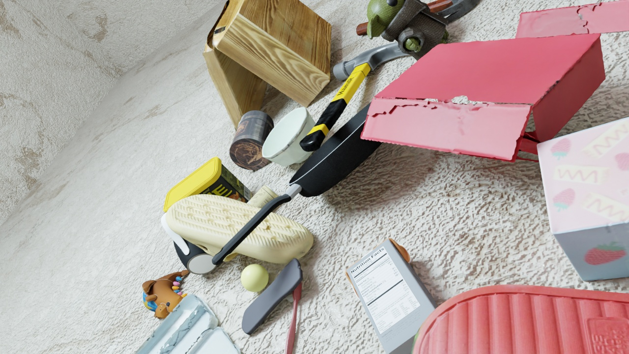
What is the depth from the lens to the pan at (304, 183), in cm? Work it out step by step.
Edge pixels: (212, 263), (363, 127)
True span across the view ≈ 29.0 cm
Span in the image = sqrt((363 - 212)^2 + (263 - 127)^2) = 203 px
Focal length ≈ 450 px
Distance from the camera = focal length * true span / span in the image = 450 * 29.0 / 203 = 64.3 cm
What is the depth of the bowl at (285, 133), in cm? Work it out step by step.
Edge pixels: (290, 111), (290, 165)
True span across the view ≈ 9.9 cm
Span in the image = 165 - 111 = 54 px
Distance from the camera = focal length * true span / span in the image = 450 * 9.9 / 54 = 82.5 cm
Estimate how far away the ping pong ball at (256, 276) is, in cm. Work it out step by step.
Edge pixels: (240, 278), (269, 278)
True span across the view ≈ 4.2 cm
Span in the image = 269 - 240 = 29 px
Distance from the camera = focal length * true span / span in the image = 450 * 4.2 / 29 = 65.2 cm
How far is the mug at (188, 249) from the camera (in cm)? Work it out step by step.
Edge pixels: (161, 218), (214, 269)
True span across the view ≈ 12.5 cm
Span in the image = sqrt((214 - 161)^2 + (269 - 218)^2) = 74 px
Distance from the camera = focal length * true span / span in the image = 450 * 12.5 / 74 = 76.0 cm
